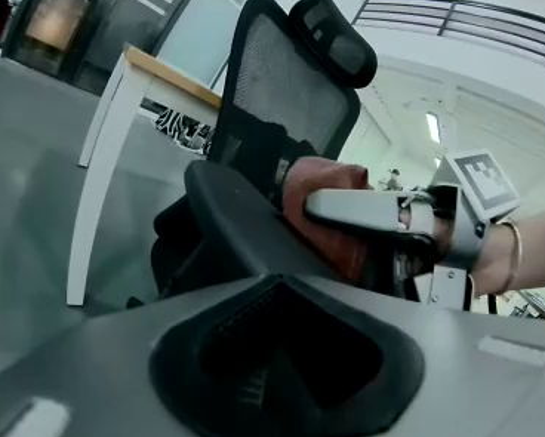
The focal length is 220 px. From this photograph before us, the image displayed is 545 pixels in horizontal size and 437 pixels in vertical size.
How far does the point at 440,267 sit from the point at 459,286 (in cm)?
2.3

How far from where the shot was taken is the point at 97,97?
75.60 inches

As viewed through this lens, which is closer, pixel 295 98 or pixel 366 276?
pixel 366 276

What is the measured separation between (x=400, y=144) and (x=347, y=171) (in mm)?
7405

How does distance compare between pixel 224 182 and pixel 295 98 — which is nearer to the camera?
pixel 224 182

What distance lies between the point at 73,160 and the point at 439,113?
4497mm

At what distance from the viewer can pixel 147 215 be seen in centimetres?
115.0

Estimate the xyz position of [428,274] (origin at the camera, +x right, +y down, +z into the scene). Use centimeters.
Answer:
(12.2, 5.0, 15.8)

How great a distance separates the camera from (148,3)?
1548 millimetres

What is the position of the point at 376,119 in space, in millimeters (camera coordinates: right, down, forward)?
(2630, -2398, 4870)

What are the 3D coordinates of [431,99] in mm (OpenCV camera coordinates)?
(2663, -1846, 2855)

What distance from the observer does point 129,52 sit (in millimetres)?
279

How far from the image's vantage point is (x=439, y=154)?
4950 mm

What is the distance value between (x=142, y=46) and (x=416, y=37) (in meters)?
3.30

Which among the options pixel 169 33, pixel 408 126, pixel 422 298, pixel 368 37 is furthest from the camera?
pixel 408 126

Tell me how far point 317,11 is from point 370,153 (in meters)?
6.18

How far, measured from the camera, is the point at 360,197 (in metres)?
0.17

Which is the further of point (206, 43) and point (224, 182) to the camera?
point (206, 43)

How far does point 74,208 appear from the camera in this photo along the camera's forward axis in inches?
33.58

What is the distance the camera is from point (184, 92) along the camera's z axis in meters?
0.39

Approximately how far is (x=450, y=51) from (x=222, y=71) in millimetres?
2844

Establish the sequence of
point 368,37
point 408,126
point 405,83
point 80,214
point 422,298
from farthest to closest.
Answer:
point 408,126, point 405,83, point 368,37, point 80,214, point 422,298

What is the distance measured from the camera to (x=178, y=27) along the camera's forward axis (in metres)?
1.90
